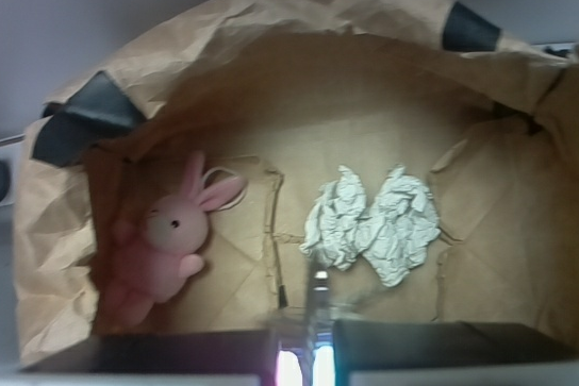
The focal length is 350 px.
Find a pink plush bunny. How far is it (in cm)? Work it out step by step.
Position in the image: (154, 261)
Endpoints: (146, 216), (198, 271)
Span in pixels = √((198 − 146)² + (271 − 216)²) = 76 px
Physical span ≈ 4.3 cm
Depth = focal length × physical span / span in pixels = 350 × 4.3 / 76 = 19.8 cm
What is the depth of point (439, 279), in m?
0.21
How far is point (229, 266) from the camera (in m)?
0.22
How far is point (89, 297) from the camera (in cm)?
12.1
